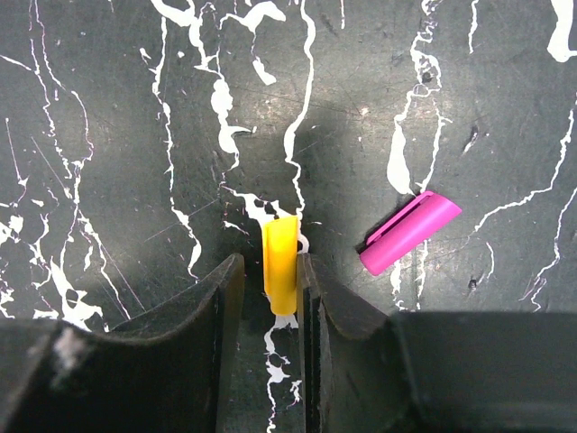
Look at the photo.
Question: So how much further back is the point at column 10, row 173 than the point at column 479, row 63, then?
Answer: Close to 0.023 m.

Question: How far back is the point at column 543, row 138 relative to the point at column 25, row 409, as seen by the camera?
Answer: Something like 0.106 m.

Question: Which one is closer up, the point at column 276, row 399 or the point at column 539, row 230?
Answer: Pretty sure it's the point at column 539, row 230.

